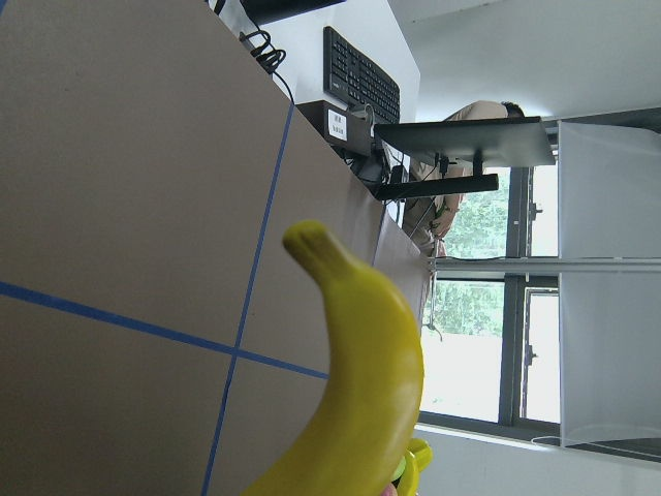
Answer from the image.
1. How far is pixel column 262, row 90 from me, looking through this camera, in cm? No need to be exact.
70 centimetres
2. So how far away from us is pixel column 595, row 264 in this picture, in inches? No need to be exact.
48 inches
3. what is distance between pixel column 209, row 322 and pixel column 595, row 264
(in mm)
1029 millimetres
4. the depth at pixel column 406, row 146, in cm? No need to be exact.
107 centimetres
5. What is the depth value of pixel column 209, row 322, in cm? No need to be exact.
60 centimetres
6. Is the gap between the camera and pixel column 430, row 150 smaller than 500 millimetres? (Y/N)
N
